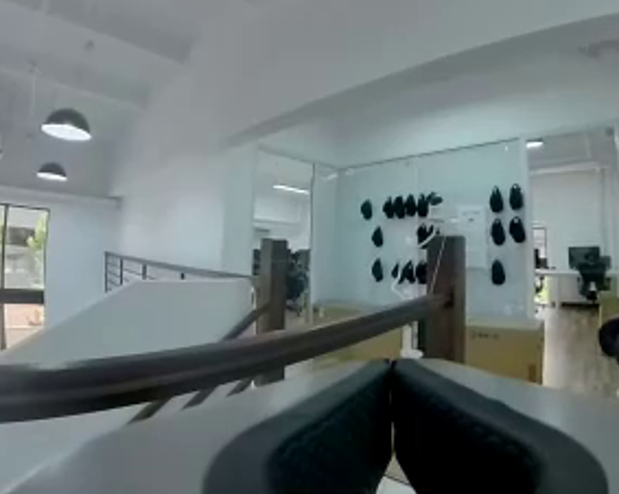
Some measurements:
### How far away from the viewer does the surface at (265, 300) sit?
2.42 metres

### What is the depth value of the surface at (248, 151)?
3.49 metres

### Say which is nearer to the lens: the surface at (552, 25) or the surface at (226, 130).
the surface at (552, 25)

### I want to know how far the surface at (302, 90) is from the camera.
2.08 metres

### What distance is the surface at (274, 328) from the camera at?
2.46 metres

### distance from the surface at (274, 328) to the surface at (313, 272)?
1.79 metres

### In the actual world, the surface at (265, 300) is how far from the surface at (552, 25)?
2.37 metres

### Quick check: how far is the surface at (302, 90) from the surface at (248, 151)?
1.53 metres

